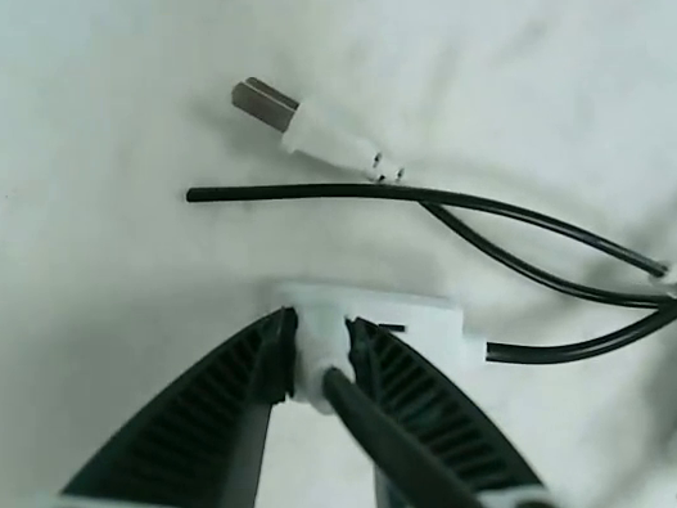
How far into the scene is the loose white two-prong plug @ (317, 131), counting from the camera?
168 mm.

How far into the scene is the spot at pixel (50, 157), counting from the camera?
171 mm.

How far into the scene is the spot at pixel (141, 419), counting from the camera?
96 mm.

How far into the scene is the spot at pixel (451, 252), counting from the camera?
171 mm.

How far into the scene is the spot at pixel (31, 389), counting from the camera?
171 mm.

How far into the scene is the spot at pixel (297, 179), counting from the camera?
171 mm.

